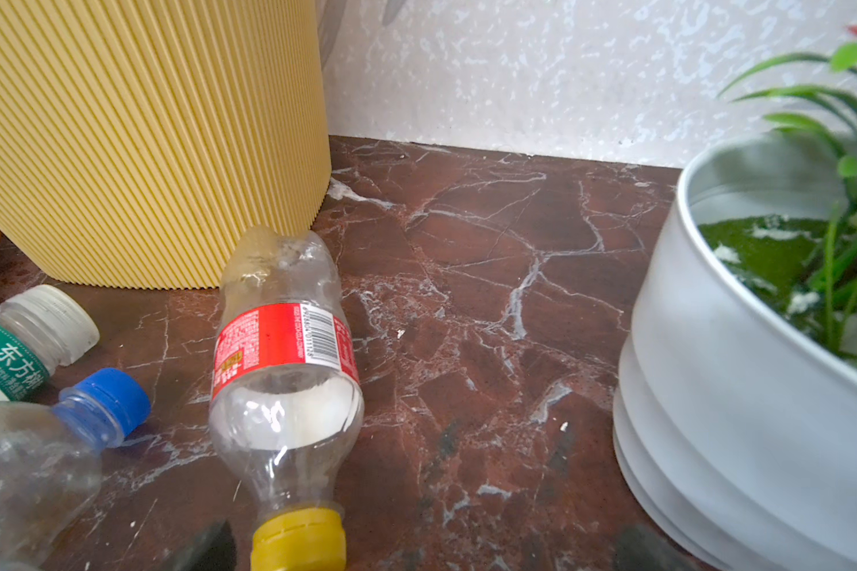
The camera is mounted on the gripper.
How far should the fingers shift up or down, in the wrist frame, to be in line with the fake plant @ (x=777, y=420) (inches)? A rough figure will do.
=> Up 1 inch.
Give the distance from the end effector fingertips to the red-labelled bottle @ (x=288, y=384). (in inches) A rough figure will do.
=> Approx. 3 inches.
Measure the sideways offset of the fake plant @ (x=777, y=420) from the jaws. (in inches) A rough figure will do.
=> Right 3 inches.
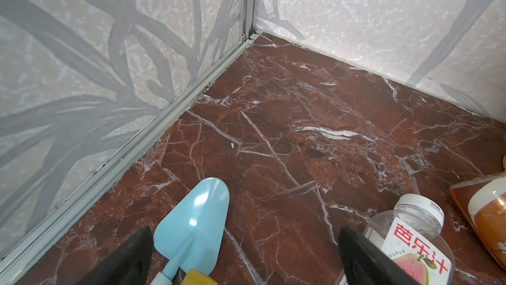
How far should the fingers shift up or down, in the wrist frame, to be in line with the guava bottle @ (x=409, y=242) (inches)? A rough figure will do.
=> Down 3 inches.
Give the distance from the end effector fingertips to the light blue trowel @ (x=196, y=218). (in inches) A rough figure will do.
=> Approx. 5 inches.
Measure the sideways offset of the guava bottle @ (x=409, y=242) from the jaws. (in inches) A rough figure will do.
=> Right 6 inches.
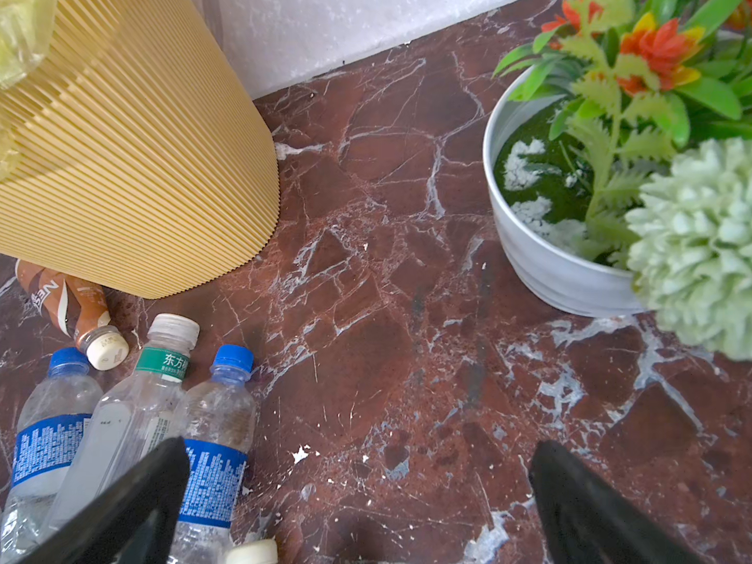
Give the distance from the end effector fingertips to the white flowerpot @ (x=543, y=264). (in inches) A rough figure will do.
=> Approx. 5 inches.
